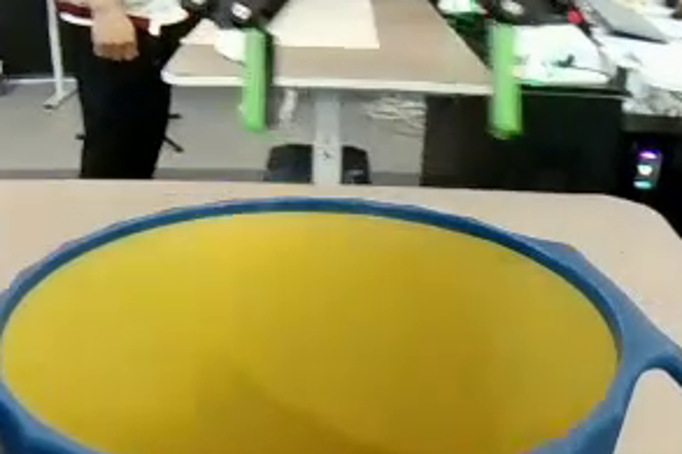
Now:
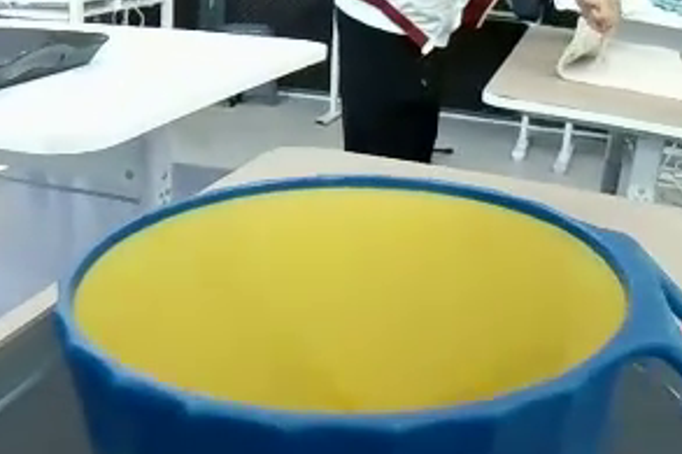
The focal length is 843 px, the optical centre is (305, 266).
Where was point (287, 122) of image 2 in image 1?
[13, 113]
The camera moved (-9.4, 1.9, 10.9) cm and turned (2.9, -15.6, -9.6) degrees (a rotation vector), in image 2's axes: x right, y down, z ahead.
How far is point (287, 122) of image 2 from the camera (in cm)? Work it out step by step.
Match in image 1: (13, 113)
Lens distortion: too large to triangulate
Depth by eye ≈ 429.5 cm
